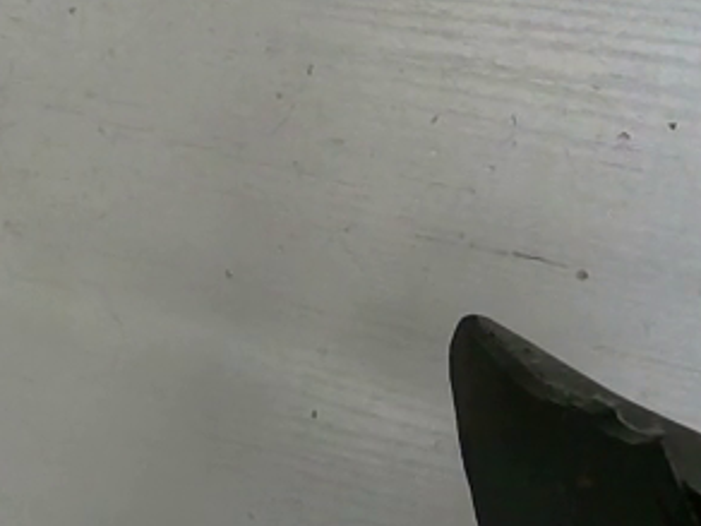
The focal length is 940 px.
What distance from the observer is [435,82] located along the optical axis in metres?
0.240

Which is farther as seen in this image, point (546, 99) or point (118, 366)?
point (118, 366)

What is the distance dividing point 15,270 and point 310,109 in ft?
0.323

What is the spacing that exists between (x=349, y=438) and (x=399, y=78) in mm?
95

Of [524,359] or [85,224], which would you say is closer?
[524,359]

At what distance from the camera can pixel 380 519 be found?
0.833 feet

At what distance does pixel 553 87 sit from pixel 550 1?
0.069ft

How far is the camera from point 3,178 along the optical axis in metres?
0.263

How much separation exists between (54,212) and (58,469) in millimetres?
75

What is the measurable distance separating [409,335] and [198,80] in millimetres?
88

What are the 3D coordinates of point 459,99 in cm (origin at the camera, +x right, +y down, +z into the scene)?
(2.7, -4.1, 24.0)

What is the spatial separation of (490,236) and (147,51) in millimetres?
104

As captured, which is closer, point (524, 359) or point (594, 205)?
point (524, 359)

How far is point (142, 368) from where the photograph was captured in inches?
10.29

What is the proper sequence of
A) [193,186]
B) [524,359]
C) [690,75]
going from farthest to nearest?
[193,186] > [690,75] > [524,359]

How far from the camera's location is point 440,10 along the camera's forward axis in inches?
9.39

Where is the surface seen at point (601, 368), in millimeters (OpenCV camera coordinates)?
(60, 26, 241)

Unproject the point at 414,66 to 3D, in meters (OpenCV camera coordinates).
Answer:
(0.016, -0.050, 0.241)

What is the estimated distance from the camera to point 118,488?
0.873 feet

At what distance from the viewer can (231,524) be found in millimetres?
261

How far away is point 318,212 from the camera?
0.816ft

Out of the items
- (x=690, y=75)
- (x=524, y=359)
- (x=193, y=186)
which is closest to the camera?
(x=524, y=359)

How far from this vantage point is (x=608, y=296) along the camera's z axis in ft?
0.783
